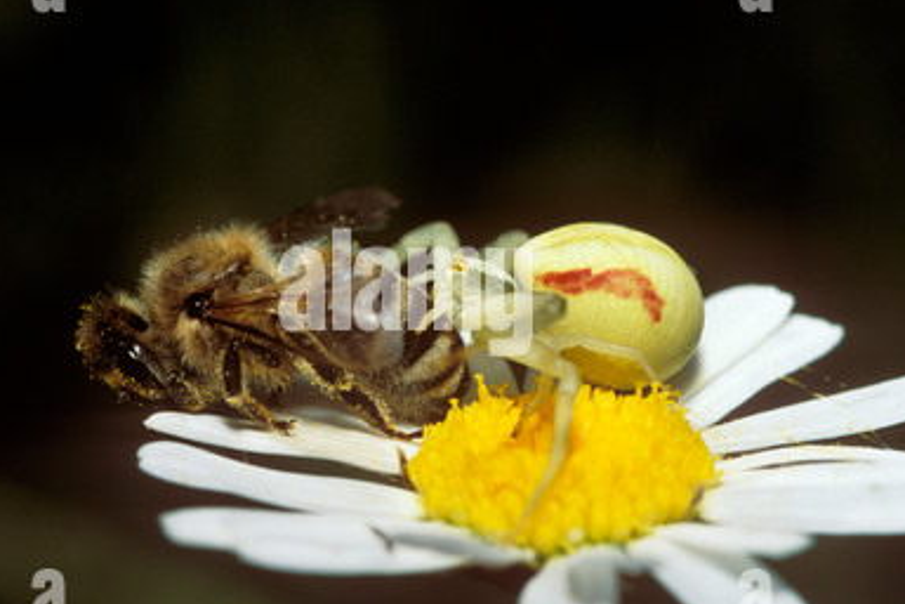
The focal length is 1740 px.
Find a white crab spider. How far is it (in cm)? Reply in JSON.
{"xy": [571, 310], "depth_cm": 5.7}
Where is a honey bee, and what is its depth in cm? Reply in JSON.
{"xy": [246, 331], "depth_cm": 5.8}
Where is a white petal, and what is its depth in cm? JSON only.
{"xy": [300, 541], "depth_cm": 4.9}
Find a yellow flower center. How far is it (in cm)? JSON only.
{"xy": [588, 484], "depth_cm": 5.2}
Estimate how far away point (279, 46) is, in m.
0.082
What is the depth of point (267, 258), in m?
0.060
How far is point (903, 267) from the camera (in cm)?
8.0
